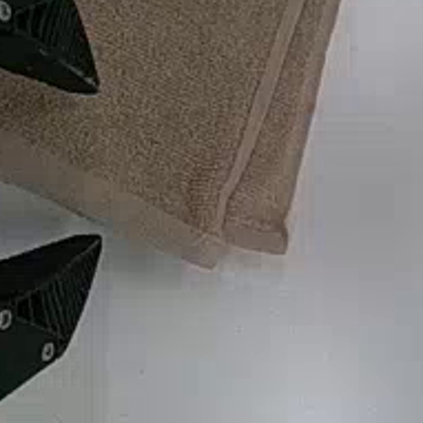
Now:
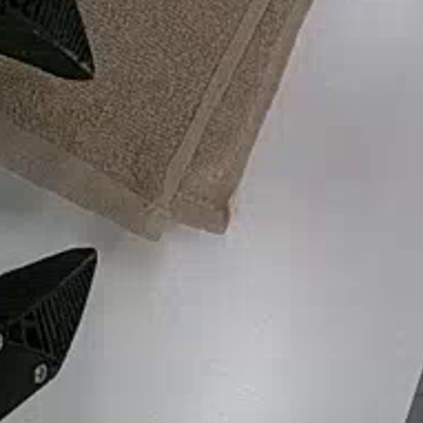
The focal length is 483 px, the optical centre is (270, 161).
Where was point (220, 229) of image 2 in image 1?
[280, 249]
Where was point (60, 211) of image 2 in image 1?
[126, 249]
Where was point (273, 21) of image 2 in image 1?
[302, 43]
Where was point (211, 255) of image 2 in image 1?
[275, 279]
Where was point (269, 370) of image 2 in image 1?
[350, 395]
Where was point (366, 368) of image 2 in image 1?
out of view
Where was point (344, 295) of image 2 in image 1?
[413, 307]
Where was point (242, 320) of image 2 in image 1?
[315, 343]
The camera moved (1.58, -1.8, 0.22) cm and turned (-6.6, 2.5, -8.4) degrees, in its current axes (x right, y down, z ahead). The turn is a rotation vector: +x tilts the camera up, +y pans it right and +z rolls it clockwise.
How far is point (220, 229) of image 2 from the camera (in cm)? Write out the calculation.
Same point in image 1: (280, 249)
Lens distortion: small
Corrected for the turn = (280, 249) rotated by (6.6, -2.5, 8.4) degrees = (250, 192)
Parallax in y = 192 - 229 = -37 px
Pixels from centre = 192 - 161 = 31 px
Depth = (focal length * move down - pixels from centre * move ahead) / parallax = (483 * (-1.8) - 31 * 0.22) / (-37) = (-869.4 - 6.82) / (-37) = -876.22 / (-37) = 23.7 cm
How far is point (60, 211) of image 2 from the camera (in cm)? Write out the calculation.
Same point in image 1: (126, 249)
Lens distortion: small
Corrected for the turn = (126, 249) rotated by (6.6, -2.5, 8.4) degrees = (97, 170)
Parallax in y = 170 - 211 = -41 px
Pixels from centre = 170 - 161 = 9 px
Depth = (focal length * move down - pixels from centre * move ahead) / parallax = (483 * (-1.8) - 9 * 0.22) / (-41) = (-869.4 - 1.98) / (-41) = -871.38 / (-41) = 21.3 cm
